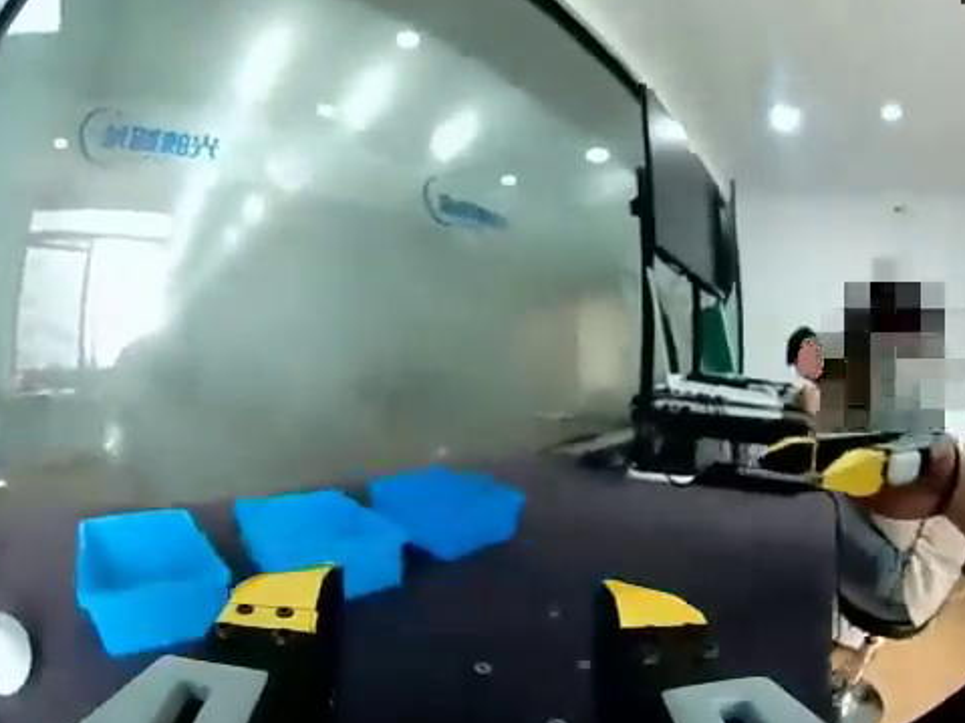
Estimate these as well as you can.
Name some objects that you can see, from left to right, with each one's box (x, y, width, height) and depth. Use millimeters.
- blue plastic bin: [234, 489, 171, 109], 427 mm
- blue plastic bin: [369, 465, 155, 95], 543 mm
- black monitor: [641, 91, 96, 209], 799 mm

